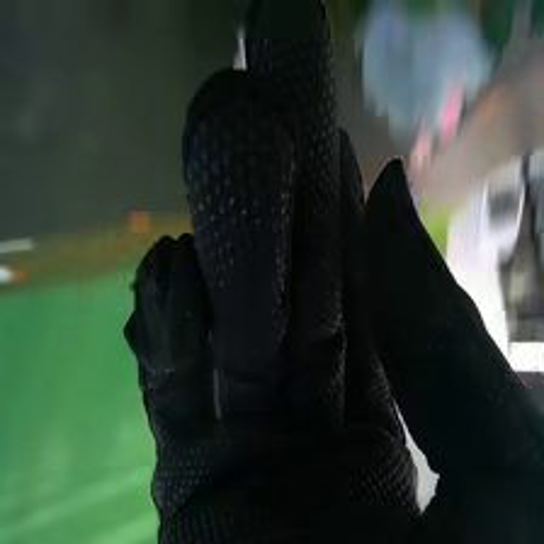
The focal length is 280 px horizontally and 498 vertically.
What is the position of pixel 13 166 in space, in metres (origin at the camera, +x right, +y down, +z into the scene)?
(-0.153, -0.034, 0.159)

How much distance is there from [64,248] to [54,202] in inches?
3.01

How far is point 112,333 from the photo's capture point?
109.2 centimetres

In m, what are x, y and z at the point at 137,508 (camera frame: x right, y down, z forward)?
(-0.545, 0.533, 1.080)

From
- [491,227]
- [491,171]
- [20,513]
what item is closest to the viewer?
[491,171]

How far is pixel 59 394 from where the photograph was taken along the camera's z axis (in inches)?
40.27

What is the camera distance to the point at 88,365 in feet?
3.476

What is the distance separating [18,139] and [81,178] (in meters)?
0.042

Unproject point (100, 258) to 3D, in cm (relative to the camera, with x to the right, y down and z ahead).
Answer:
(-19.6, -0.7, 30.7)

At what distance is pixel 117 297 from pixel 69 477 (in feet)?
1.328

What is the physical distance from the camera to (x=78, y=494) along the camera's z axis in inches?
40.12

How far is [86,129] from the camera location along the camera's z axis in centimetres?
15.5

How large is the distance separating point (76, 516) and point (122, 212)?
44.10 inches

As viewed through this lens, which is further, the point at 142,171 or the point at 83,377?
the point at 83,377

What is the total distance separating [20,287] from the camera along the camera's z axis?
1.022 feet

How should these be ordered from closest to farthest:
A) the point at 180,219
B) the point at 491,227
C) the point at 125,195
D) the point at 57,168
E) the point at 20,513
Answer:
the point at 57,168, the point at 125,195, the point at 180,219, the point at 20,513, the point at 491,227

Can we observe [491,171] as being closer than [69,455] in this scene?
Yes

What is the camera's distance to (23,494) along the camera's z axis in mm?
961

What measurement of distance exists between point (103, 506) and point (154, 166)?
1155 millimetres

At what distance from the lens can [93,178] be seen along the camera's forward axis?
19.1cm

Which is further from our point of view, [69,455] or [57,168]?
[69,455]

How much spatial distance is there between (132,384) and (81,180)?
3.464 feet

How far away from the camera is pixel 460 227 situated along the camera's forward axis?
8.633 ft
